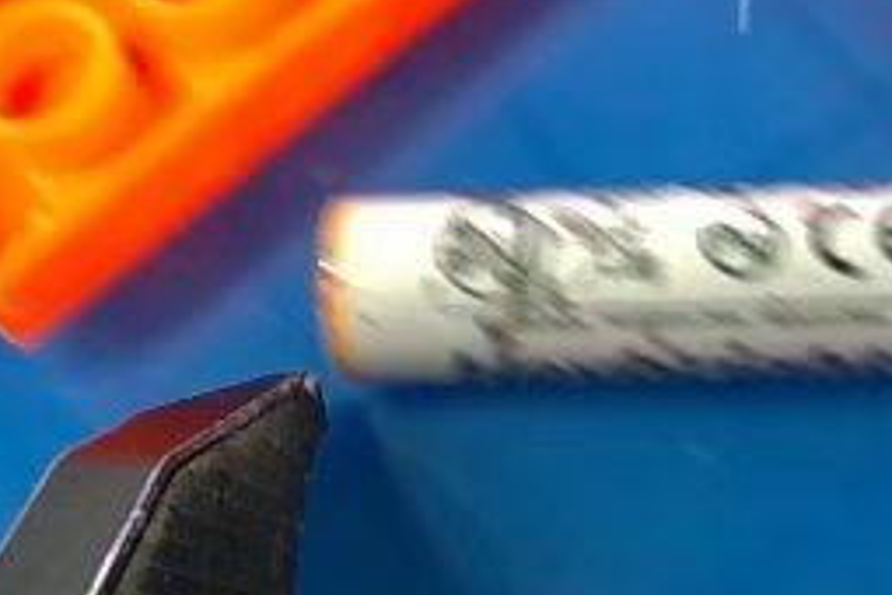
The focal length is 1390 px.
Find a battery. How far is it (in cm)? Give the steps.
Position in the image: (858, 281)
Edge pixels: (657, 189), (661, 374)
Apparent span = sqrt((661 - 657)^2 + (374 - 189)^2) = 185 px
True span: about 1.4 cm
Distance from the camera = focal length * true span / apparent span = 1390 * 1.4 / 185 = 10.5 cm
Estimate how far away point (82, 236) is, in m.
0.10
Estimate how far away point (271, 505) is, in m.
0.08
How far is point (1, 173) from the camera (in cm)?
10.4
